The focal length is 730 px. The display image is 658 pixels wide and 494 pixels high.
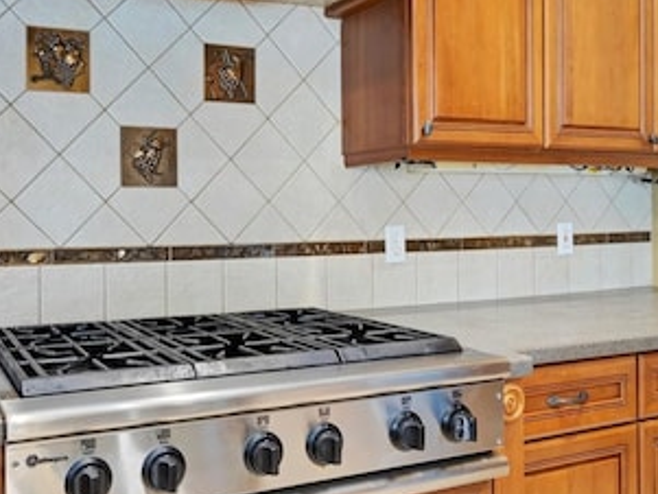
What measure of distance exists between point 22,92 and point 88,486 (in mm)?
1021

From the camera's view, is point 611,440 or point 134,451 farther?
point 611,440

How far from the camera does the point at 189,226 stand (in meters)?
1.92

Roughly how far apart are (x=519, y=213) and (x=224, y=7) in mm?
1232

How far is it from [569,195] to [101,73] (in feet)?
5.58

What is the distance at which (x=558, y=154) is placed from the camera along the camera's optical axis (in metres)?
2.25

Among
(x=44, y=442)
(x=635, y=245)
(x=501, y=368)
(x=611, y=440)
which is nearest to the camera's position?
(x=44, y=442)

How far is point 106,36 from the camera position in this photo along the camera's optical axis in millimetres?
1769

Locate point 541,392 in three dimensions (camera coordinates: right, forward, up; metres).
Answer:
(0.45, 1.74, -0.32)

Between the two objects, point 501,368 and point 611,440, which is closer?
point 501,368

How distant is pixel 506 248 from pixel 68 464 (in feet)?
5.89

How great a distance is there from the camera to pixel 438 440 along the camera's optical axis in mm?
1503

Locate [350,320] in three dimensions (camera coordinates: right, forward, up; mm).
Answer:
(46, 1877, -183)

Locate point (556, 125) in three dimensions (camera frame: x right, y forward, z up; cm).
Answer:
(63, 221, 35)

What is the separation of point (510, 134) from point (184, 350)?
1.16 metres

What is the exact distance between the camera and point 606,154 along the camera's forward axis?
7.71 feet

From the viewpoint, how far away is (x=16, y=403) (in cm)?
108

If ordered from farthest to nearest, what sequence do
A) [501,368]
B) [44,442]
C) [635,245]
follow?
[635,245] > [501,368] > [44,442]

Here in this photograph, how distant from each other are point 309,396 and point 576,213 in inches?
67.9

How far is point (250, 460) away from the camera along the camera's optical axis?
1.25 metres

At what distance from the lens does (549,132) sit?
2.19 meters

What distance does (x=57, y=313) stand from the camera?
1730mm

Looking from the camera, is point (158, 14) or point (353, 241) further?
point (353, 241)
